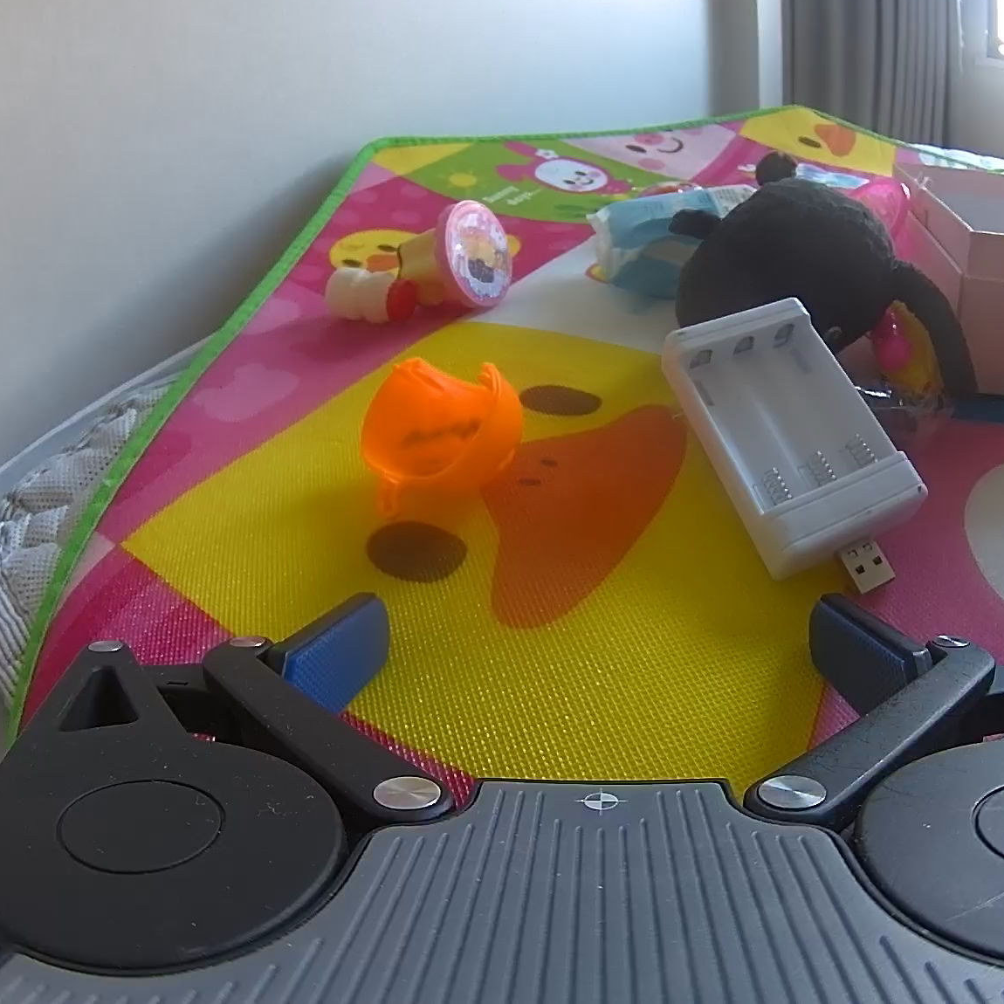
1. Give me the width of the toy at [438, 434], please. (Unit: centimeters)
4.9 centimetres
2. How far is the white battery charger at [812, 473] from the toy at [438, 434] (centimeters)?
10.0 centimetres
